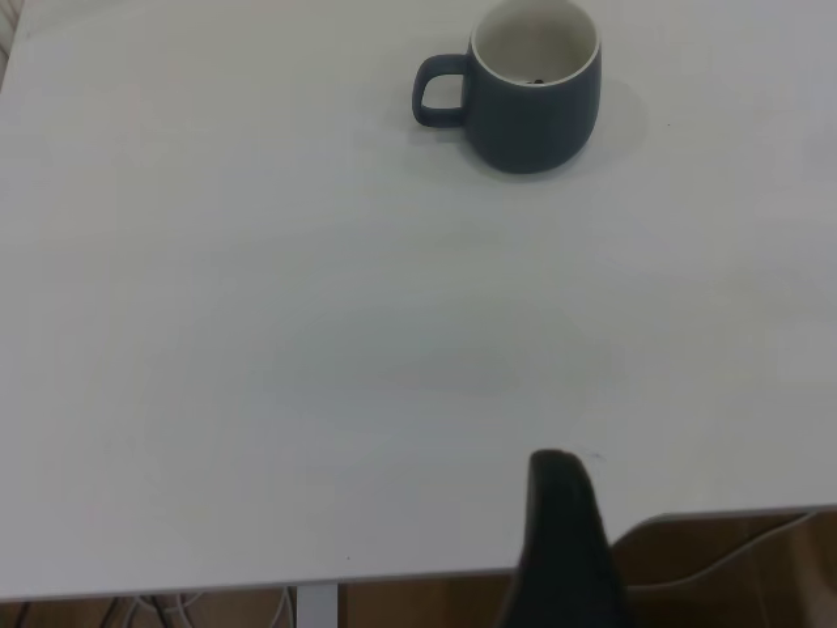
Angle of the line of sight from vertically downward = 28 deg
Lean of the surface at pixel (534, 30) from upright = 2 deg
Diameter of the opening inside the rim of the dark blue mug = 7.2 cm
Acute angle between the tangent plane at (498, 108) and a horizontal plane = 89 deg
